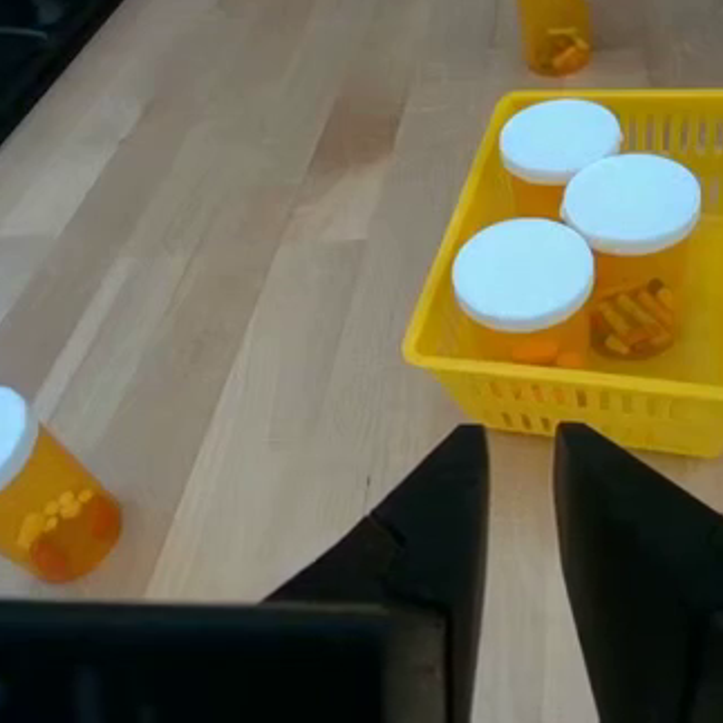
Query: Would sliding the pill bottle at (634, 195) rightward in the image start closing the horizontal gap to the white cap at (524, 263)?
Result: No.
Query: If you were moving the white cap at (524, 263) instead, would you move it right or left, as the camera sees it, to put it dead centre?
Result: Left.
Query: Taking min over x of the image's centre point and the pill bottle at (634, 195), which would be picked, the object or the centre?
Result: The centre.
